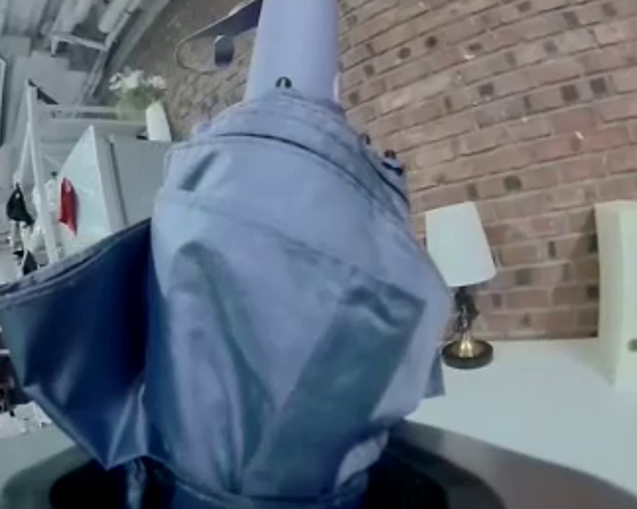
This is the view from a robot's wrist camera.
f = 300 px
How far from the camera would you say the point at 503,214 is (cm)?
Somewhere near 72.7 cm.
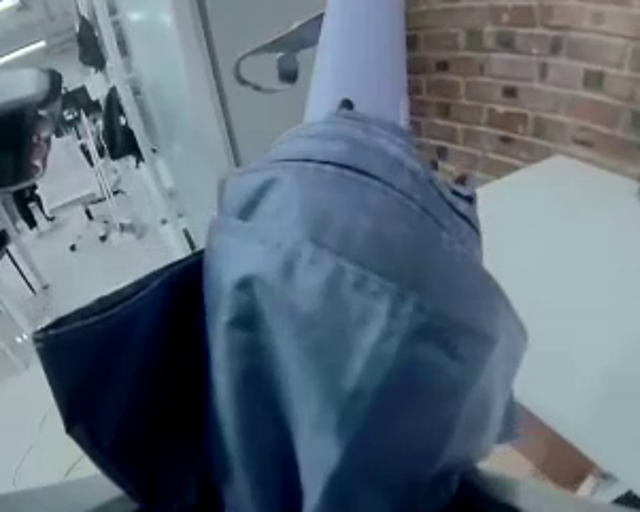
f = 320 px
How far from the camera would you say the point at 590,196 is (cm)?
Somewhere near 43.8 cm.
